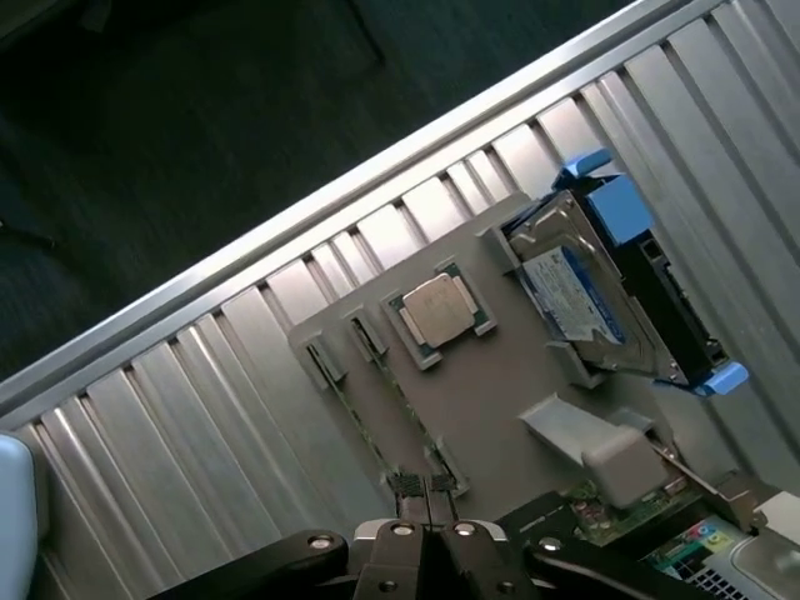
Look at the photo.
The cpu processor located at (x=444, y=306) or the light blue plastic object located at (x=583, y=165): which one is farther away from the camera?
the cpu processor

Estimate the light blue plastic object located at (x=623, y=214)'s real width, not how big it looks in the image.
around 2.0 centimetres

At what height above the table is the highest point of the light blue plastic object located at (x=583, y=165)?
around 16.8 centimetres

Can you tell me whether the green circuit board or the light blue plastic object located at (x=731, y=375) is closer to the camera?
the light blue plastic object

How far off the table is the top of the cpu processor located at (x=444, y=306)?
around 2.5 centimetres

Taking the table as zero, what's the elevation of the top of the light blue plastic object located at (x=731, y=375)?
around 16.9 centimetres

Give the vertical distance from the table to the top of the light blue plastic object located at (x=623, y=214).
around 16.3 centimetres

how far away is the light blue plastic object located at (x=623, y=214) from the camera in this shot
around 20.9 centimetres

